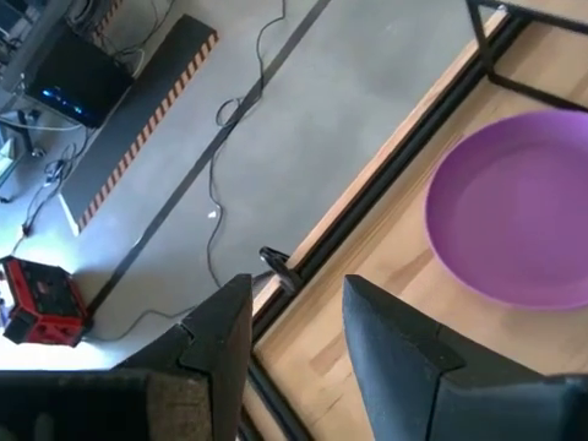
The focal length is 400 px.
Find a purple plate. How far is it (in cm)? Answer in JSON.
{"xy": [542, 194], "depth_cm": 39.2}
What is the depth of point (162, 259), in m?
2.00
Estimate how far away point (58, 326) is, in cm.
199.2
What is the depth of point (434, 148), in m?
0.47
